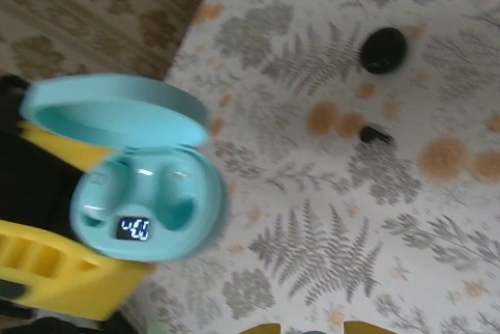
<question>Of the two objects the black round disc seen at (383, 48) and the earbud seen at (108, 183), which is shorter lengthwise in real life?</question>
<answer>earbud</answer>
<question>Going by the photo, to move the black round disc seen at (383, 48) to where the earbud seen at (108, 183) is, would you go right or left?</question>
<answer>left</answer>
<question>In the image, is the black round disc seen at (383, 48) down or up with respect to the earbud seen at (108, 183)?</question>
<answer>up</answer>
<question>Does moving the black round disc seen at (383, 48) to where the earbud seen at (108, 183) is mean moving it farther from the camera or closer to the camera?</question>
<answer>closer</answer>
